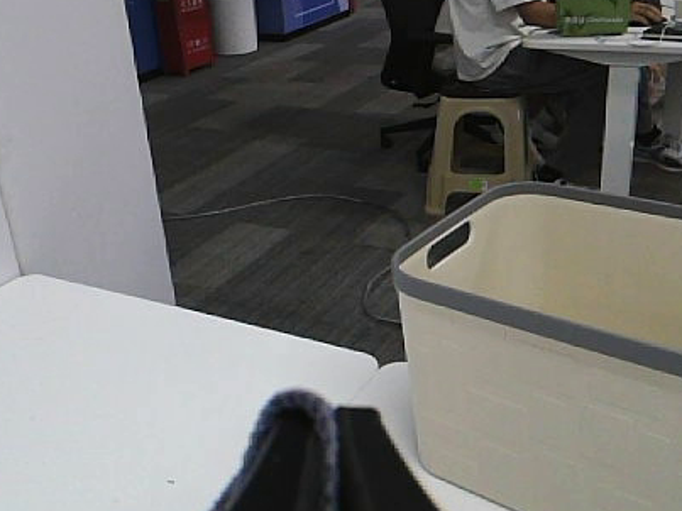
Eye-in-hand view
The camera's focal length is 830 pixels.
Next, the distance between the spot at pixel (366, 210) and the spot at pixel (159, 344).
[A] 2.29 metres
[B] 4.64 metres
A
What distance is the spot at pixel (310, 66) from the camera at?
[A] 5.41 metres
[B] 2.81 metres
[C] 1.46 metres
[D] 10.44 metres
A
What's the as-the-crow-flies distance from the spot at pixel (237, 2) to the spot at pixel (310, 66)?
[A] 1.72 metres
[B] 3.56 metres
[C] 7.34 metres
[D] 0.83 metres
D
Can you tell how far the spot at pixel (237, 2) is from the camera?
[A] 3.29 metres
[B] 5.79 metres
B
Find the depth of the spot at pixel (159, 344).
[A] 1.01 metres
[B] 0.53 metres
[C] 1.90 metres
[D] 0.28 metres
A
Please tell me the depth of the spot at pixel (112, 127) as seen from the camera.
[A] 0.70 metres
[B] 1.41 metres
B
